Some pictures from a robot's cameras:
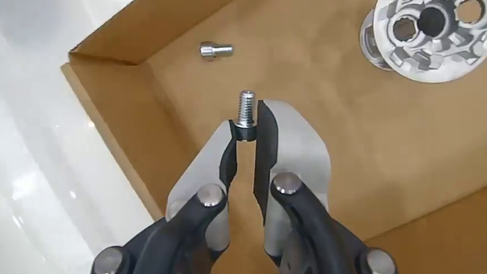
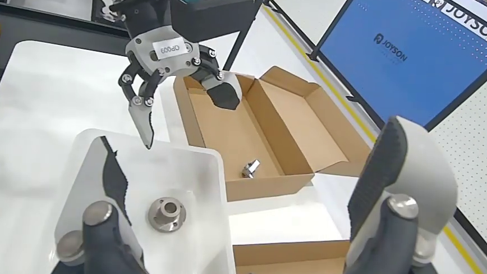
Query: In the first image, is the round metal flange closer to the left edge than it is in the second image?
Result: No.
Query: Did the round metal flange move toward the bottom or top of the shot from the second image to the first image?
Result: Top.
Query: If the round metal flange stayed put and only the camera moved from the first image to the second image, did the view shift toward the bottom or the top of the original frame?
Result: The top.
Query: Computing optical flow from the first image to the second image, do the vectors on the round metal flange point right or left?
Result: Left.
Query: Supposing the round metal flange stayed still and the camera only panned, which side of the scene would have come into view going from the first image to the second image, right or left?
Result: Right.
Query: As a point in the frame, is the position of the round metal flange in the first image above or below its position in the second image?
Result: Above.
